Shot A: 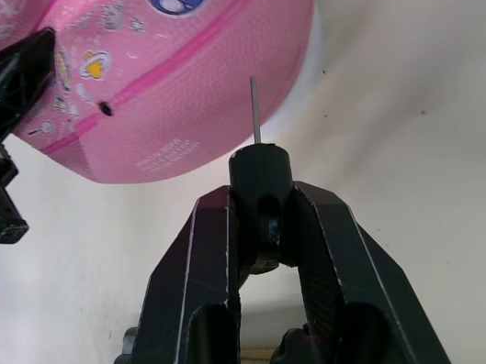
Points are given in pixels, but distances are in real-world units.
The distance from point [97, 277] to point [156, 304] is 30 cm.
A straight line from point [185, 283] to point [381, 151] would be 13 cm long.
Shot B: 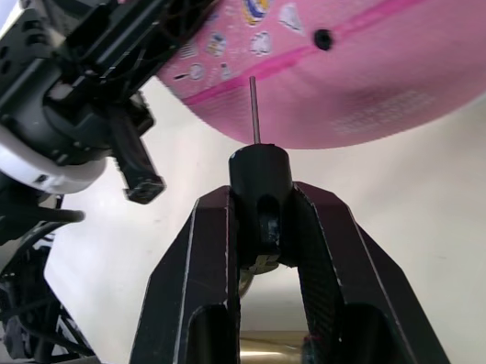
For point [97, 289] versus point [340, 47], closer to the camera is point [340, 47].
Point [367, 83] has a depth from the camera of 12 cm.
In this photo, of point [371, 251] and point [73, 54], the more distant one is point [73, 54].
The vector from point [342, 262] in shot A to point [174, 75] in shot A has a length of 9 cm.
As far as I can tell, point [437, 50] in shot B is 10 cm from the camera.
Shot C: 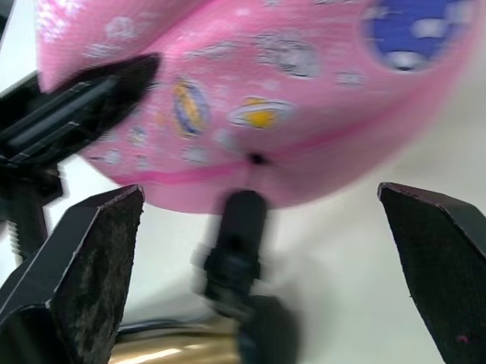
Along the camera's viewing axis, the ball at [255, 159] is 14 cm out.
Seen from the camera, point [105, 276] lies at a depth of 7 cm.
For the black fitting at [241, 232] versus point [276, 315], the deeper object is point [276, 315].
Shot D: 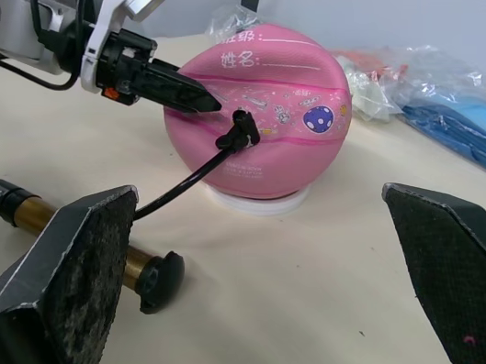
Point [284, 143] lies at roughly 29 cm from the camera.
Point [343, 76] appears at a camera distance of 30 cm.
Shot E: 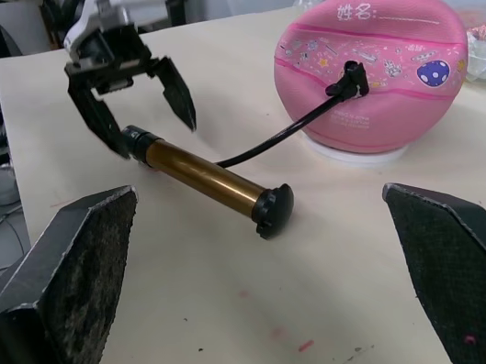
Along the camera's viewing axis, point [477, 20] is 57 cm out.
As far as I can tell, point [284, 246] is 27 cm from the camera.
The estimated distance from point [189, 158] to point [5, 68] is 50 cm.
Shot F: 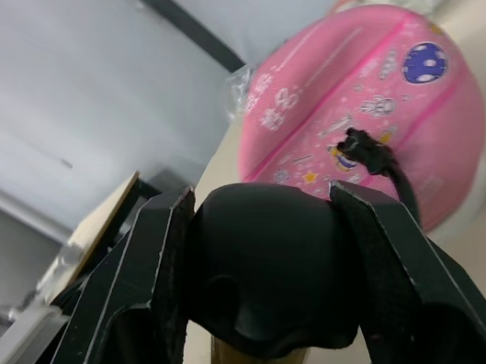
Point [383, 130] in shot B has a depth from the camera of 14 cm.
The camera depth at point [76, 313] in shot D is 6 cm.
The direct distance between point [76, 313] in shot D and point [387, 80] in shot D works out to 58 cm.
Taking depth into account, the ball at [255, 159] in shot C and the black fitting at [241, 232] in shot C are 3 cm apart.
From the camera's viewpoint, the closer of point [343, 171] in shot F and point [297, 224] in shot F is point [297, 224] in shot F.
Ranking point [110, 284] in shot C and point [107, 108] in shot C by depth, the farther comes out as point [107, 108] in shot C.
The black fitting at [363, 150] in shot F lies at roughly 19 cm from the camera.
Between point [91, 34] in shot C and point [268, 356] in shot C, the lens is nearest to point [91, 34] in shot C.
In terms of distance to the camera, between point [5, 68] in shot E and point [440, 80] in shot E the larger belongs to point [5, 68] in shot E.
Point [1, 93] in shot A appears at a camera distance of 15 cm.
